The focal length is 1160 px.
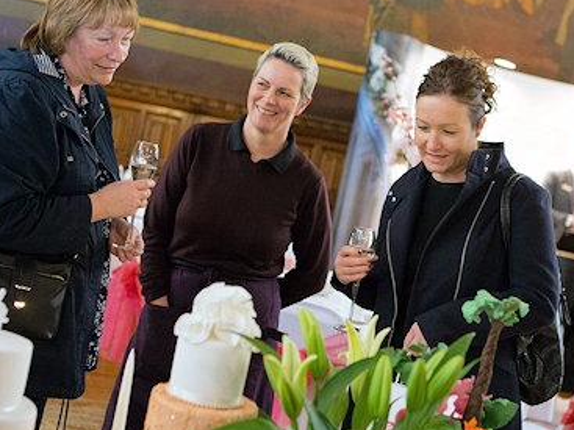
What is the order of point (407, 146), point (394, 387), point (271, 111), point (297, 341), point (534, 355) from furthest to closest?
point (407, 146) > point (297, 341) > point (271, 111) > point (534, 355) > point (394, 387)

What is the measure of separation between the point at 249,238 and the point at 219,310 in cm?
195

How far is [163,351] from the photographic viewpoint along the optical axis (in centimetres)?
332

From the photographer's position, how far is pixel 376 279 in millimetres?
2906

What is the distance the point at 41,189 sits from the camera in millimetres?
2767

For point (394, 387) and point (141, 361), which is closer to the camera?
point (394, 387)

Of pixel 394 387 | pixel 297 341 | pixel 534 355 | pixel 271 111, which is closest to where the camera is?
pixel 394 387

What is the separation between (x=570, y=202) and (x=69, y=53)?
27.2 feet

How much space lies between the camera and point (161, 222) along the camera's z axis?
11.0 ft

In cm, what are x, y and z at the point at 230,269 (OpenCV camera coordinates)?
(-16, 15, 327)

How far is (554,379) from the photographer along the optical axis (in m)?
2.71

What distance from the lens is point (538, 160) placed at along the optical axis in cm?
1080

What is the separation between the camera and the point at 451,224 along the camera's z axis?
272cm

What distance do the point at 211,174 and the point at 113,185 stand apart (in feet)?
1.56

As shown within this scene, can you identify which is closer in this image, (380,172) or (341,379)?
(341,379)

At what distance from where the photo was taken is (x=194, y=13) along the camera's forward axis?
35.4 ft

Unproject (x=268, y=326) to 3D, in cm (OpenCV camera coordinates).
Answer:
(-5, 32, 333)

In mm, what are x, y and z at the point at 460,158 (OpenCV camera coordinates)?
(409, -133, 2719)

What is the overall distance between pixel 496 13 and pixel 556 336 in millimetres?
9465

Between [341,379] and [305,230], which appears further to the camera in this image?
[305,230]

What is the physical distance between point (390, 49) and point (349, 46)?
1.13 m

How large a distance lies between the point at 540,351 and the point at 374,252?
0.46 metres

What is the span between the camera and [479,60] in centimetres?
273
